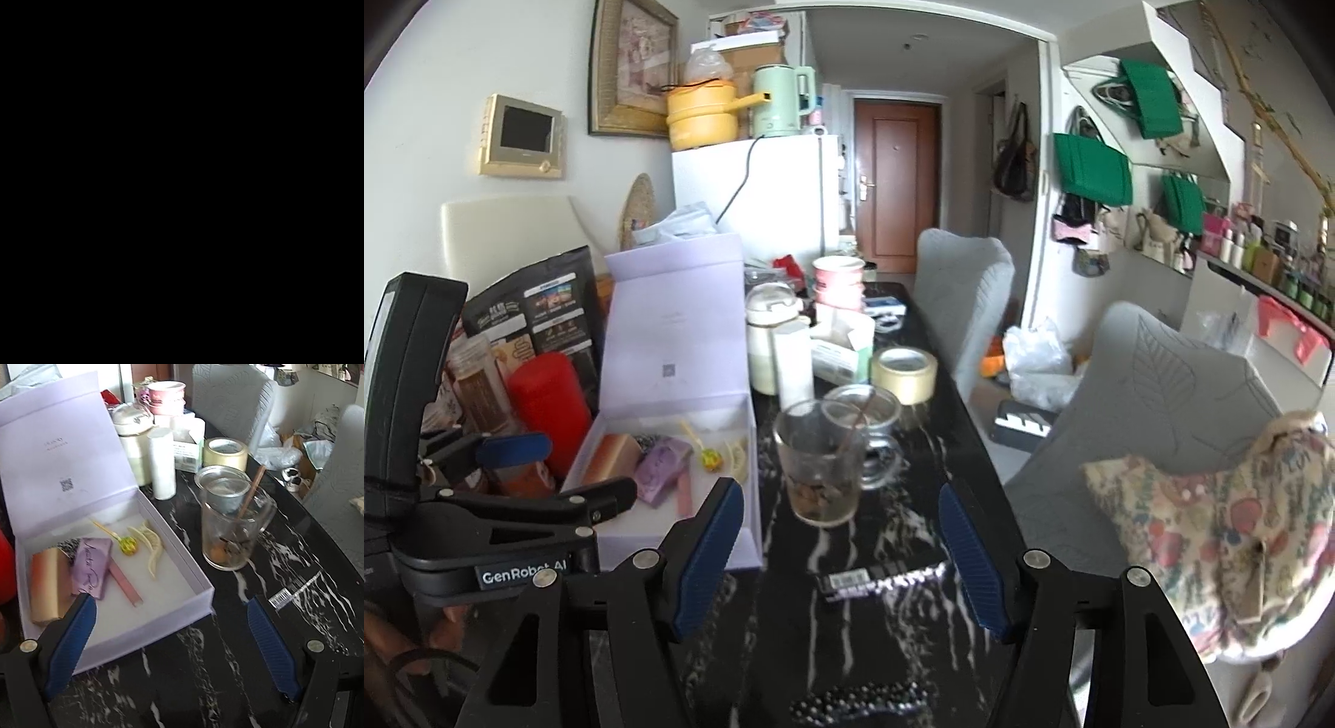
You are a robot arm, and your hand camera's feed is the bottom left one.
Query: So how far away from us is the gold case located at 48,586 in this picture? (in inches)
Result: Roughly 10.6 inches from the viewpoint.
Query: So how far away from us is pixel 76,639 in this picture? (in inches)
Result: Roughly 3.5 inches from the viewpoint.
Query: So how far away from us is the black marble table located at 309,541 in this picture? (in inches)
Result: Roughly 15.1 inches from the viewpoint.
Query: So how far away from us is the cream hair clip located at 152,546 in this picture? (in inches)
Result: Roughly 13.9 inches from the viewpoint.
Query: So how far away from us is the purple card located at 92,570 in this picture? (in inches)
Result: Roughly 12.5 inches from the viewpoint.
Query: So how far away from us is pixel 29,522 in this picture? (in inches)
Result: Roughly 12.8 inches from the viewpoint.
